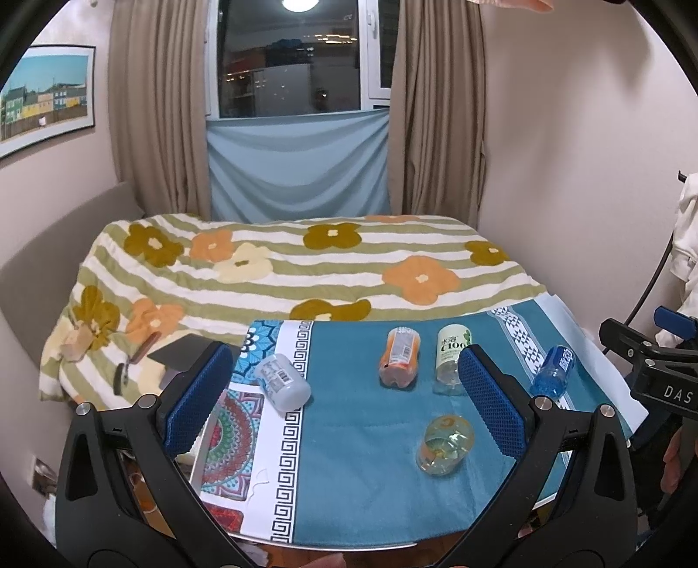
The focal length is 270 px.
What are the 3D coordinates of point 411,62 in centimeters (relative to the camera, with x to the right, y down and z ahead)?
(34.1, -107.8, 108.7)

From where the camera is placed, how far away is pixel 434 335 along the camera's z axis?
0.483m

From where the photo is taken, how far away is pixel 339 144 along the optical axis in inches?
56.97

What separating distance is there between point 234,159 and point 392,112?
0.936 metres

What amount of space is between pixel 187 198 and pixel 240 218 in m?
0.374

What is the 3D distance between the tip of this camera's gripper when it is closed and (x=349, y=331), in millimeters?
379

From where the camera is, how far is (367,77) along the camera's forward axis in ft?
4.136

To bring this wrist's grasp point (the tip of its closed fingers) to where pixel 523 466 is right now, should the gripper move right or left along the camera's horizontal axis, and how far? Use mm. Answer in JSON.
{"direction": "right", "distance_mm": 43}

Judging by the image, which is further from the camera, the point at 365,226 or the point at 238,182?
the point at 238,182

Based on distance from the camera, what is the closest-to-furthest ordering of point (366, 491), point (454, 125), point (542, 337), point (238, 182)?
point (366, 491)
point (542, 337)
point (454, 125)
point (238, 182)

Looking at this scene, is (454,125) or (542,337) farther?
(454,125)

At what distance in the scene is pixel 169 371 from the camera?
0.583 metres

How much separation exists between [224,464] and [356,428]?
0.637 ft

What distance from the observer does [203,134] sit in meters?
1.212

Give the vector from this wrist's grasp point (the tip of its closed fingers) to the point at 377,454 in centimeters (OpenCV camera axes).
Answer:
(4.1, 21.3, 16.3)

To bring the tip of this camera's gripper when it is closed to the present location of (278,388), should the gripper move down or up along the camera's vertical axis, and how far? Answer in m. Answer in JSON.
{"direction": "down", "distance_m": 0.128}

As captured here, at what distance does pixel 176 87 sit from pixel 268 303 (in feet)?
4.028

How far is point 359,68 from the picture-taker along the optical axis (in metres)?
1.253

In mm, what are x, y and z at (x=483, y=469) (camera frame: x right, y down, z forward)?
(184, 272, 251)

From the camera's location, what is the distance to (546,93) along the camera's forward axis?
0.719 meters

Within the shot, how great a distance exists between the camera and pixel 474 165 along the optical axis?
135.4 cm

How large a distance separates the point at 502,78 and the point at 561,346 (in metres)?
1.351

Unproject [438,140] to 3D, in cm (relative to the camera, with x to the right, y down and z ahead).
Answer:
(52.1, -71.9, 134.8)

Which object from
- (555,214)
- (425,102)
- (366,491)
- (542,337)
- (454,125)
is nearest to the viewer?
(366,491)

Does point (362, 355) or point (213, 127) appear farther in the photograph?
point (213, 127)

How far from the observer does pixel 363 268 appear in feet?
3.315

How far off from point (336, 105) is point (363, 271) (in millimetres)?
1029
